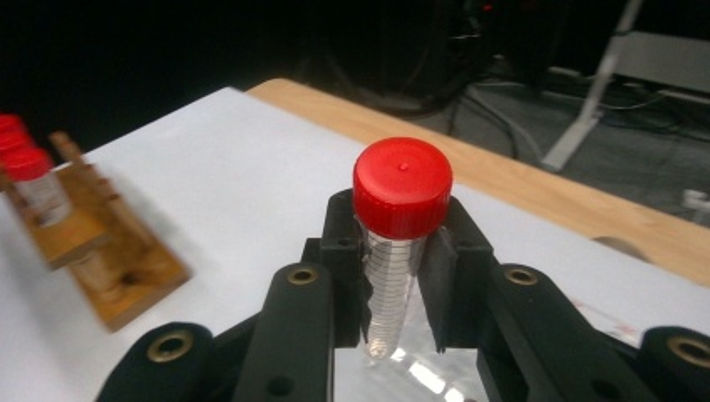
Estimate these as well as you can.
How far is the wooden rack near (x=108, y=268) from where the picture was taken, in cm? 26.2 cm.
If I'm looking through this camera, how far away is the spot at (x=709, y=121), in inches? Estimated at 58.5 in.
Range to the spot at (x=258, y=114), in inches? I'd say 19.8 in.
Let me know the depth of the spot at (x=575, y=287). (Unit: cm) The spot at (x=575, y=287) sits about 27.9 cm away.
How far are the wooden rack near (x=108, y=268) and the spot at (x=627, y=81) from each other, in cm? Estimated: 214.0 cm.
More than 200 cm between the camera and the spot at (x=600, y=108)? no
